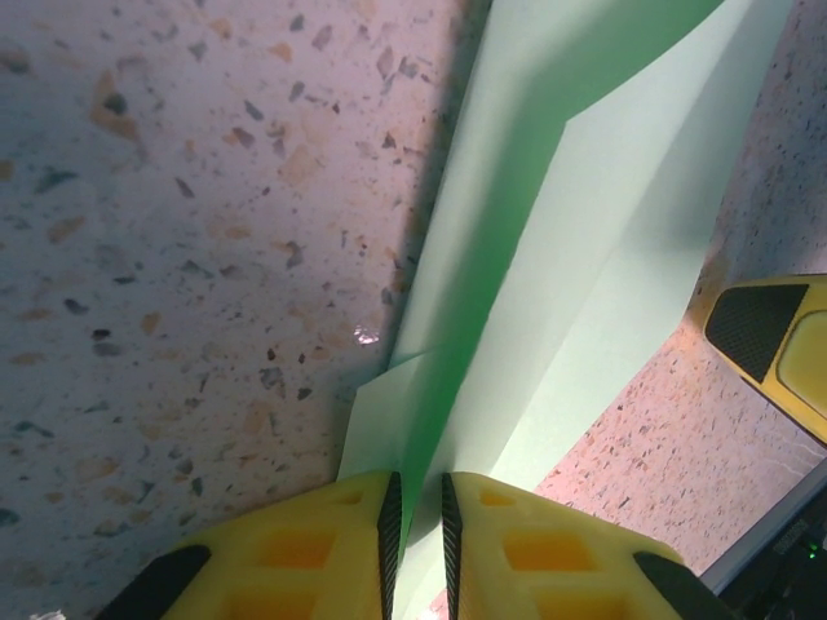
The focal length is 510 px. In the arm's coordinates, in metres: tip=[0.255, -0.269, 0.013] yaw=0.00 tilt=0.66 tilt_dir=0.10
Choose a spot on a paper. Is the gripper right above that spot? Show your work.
Paper: at (583, 220)
Where the gripper would land: (420, 493)
Gap right in the image ≈ 0.041 m
Gap up in the image ≈ 0.045 m
Image right, in the arm's axes = (cos(yaw), sin(yaw)) = (cos(0.00), sin(0.00)) = (1.000, 0.000)
Image up, in the arm's axes = (-sin(yaw), cos(yaw)) = (0.000, 1.000)
Move = gap right * image right + gap up * image up = 0.041 * (1.000, 0.000) + 0.045 * (0.000, 1.000) = (0.041, 0.045) m
New position = tip + move = (0.255, -0.269) + (0.041, 0.045) = (0.296, -0.224) m
Length of the move = sqrt(0.041^2 + 0.045^2) = 0.061 m
Lined up (within 0.02 m)? 0.061 >= 0.02, so no
